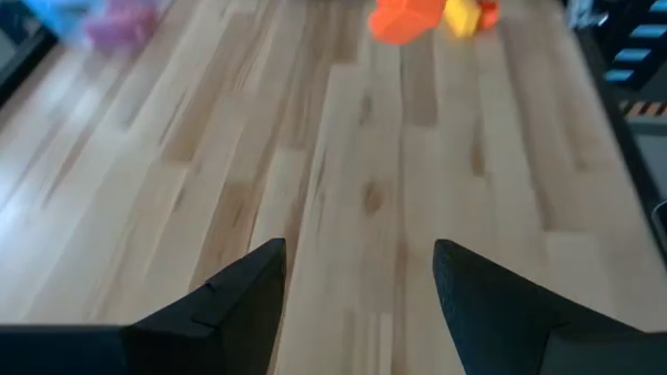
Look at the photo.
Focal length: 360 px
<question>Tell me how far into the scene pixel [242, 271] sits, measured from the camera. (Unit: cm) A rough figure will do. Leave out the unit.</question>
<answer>8</answer>
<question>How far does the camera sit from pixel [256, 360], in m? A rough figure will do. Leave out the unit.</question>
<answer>0.07</answer>
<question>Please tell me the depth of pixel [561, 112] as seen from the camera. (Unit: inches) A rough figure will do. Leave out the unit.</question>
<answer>16</answer>
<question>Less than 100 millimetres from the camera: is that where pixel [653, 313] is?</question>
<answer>No.</answer>
